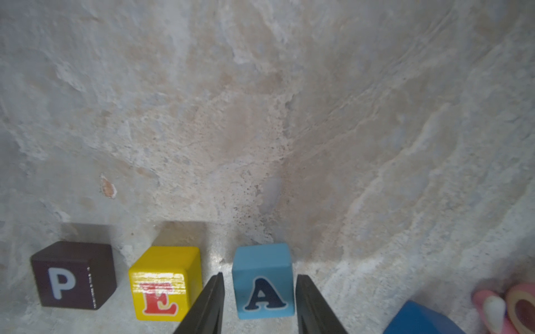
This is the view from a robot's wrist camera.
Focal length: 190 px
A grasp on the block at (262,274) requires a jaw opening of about 2.9 centimeters.
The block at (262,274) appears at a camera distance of 9.1 centimeters.
